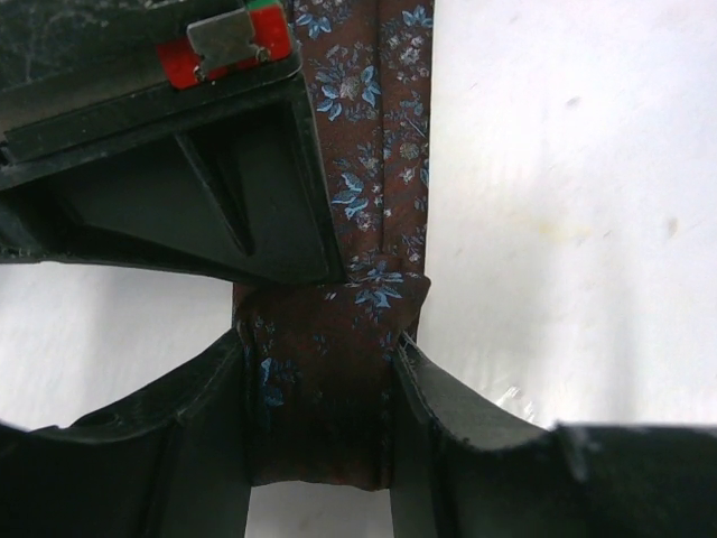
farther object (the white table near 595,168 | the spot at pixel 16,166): The white table near 595,168
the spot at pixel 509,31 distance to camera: 19.3 cm
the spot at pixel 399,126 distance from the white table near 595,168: 7.4 cm
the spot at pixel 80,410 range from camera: 15.8 cm
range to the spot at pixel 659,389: 16.1 cm
